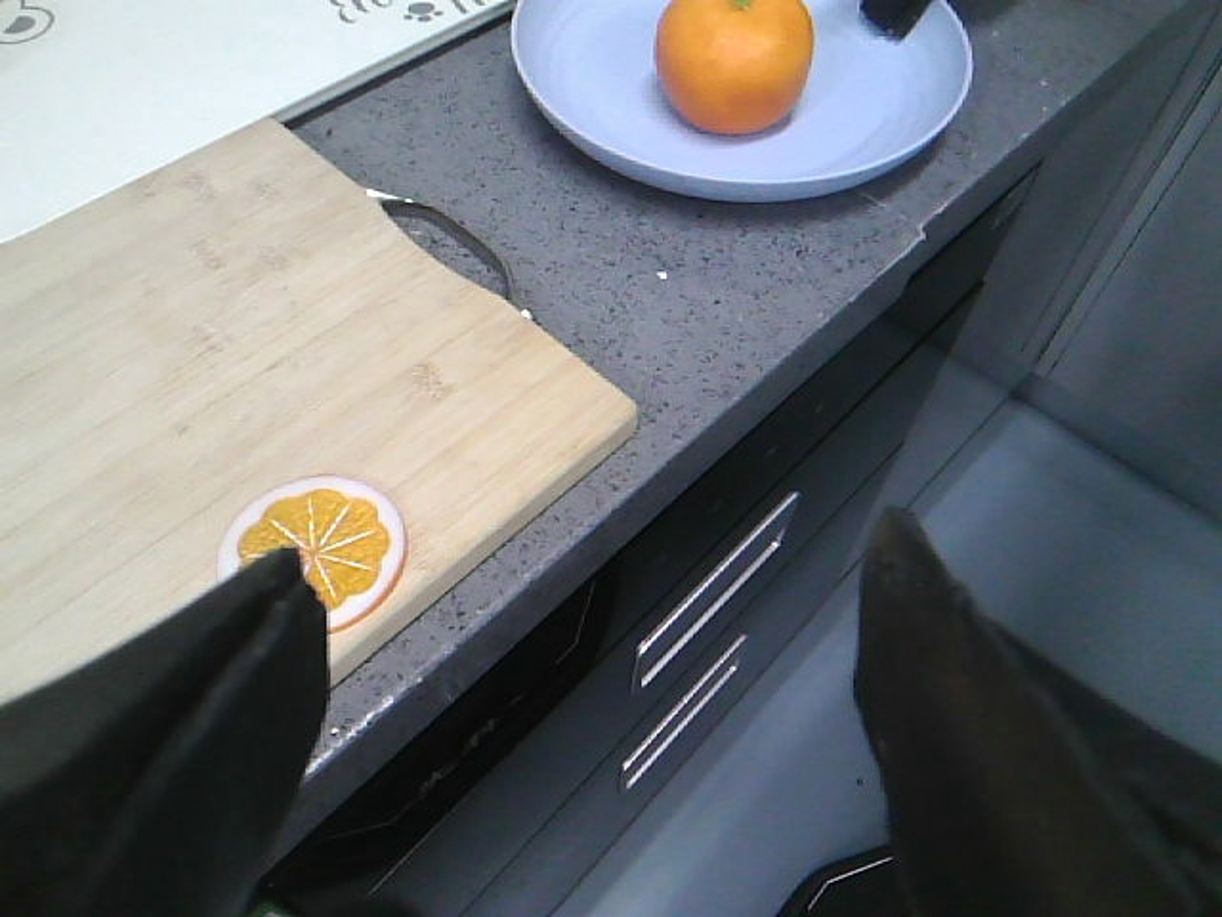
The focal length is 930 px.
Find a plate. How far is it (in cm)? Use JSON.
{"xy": [881, 96], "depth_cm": 48.0}
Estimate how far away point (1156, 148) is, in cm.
98.9
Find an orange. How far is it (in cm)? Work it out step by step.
Position in the image: (732, 58)
Edges: (657, 67), (808, 67)
Size in the image = 808 - 657 = 151 px
Actual size: about 7.0 cm
Depth = focal length * actual size / size in the image = 930 * 7.0 / 151 = 43.1 cm
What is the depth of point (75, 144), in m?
0.448
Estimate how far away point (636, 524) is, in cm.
37.0
